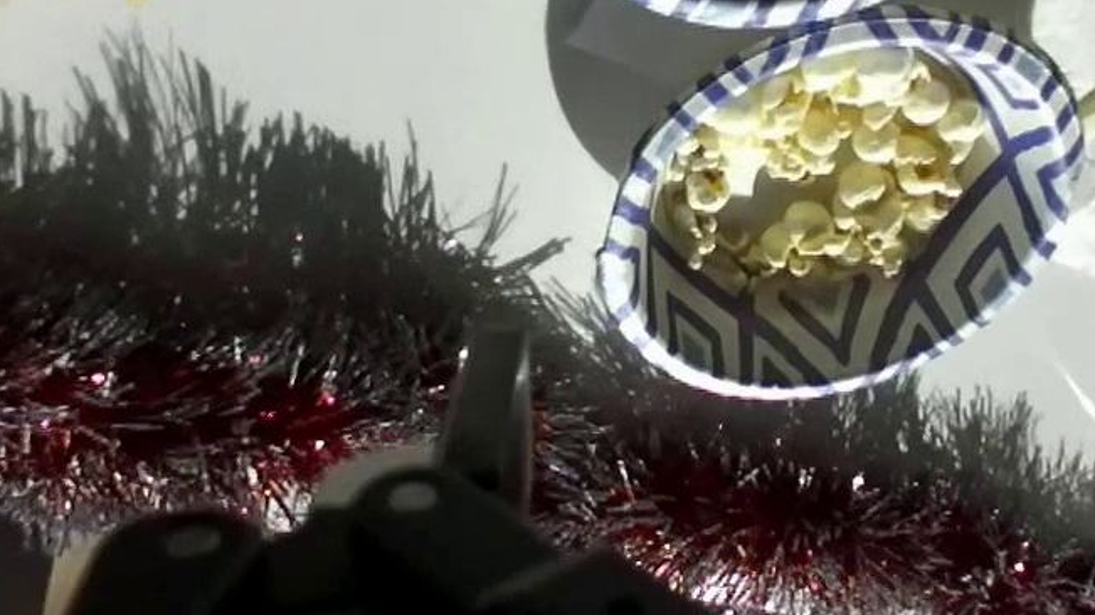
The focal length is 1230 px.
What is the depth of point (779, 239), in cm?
38.8
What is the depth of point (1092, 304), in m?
0.456
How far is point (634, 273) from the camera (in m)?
0.358
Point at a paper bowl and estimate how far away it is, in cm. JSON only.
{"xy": [769, 343], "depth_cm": 40.0}
